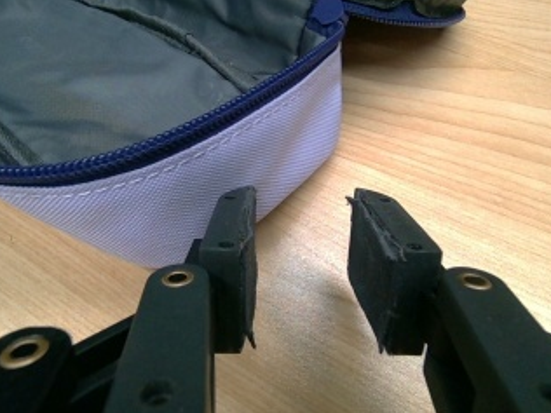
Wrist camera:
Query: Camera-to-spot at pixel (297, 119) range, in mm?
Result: I'd say 100mm.
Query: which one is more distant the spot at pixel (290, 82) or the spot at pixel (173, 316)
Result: The spot at pixel (290, 82) is further.
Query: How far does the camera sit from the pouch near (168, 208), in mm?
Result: The depth is 90mm.
